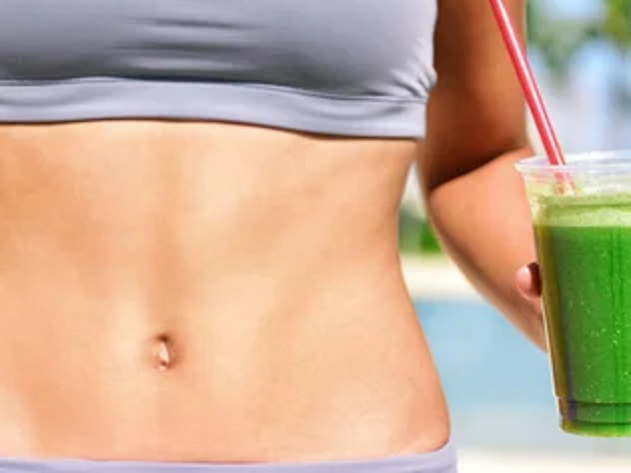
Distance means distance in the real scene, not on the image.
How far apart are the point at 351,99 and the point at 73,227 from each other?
1.03ft

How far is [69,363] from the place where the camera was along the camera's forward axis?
1.46 m

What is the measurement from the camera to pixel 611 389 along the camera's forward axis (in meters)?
1.50

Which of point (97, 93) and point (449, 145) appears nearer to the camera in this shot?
point (97, 93)

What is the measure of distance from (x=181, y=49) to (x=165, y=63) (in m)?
0.02

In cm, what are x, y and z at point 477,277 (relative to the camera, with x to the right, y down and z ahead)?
(21, 5, 190)

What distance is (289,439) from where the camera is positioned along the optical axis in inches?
57.6

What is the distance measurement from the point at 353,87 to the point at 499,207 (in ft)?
1.40

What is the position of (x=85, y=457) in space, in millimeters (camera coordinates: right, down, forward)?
(-225, 216, 1438)

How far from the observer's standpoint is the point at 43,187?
148 cm

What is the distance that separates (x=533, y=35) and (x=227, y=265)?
56356 mm

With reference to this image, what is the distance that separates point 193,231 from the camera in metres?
1.47

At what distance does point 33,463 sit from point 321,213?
381 mm

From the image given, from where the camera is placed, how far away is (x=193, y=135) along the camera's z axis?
1465 mm

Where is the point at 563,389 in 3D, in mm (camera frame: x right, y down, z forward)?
(262, 162, 1556)

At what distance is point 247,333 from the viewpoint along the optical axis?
4.86ft

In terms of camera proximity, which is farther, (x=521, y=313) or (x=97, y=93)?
(x=521, y=313)

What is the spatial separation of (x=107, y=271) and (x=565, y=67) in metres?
56.3

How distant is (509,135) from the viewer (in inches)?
75.1

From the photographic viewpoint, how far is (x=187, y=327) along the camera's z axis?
4.84ft

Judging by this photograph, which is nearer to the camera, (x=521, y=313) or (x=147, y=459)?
(x=147, y=459)
